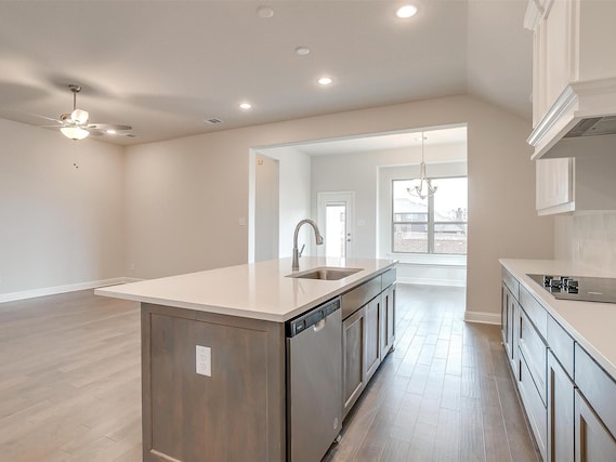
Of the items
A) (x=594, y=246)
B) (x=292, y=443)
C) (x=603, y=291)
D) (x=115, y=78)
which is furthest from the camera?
(x=115, y=78)

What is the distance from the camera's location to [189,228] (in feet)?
21.3

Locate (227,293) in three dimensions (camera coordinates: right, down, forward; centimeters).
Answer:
(-40, 31, 171)

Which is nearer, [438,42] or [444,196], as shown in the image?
[438,42]

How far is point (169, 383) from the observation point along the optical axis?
1611 mm

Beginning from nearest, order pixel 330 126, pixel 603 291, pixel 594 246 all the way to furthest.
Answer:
pixel 603 291 → pixel 594 246 → pixel 330 126

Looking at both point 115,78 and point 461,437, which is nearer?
point 461,437

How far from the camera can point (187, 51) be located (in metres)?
3.29

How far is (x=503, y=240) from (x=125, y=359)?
4310mm

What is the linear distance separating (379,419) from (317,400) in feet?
2.55

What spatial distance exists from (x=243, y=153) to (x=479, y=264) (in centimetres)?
399

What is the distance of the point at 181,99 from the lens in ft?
14.9

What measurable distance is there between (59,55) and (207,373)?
357 cm

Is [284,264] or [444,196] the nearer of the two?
[284,264]

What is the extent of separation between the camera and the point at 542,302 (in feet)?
5.29

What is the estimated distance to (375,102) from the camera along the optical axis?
15.4 ft

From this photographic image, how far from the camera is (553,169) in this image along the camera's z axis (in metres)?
2.58

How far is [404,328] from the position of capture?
414cm

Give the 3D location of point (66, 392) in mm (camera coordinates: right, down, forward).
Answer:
(-1747, 1167, 2469)

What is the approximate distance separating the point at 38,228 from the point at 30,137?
1499mm

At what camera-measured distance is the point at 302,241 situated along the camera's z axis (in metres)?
8.57

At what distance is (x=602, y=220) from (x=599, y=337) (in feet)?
6.47

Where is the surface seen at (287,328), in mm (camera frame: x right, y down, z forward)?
(-85, 396, 1410)
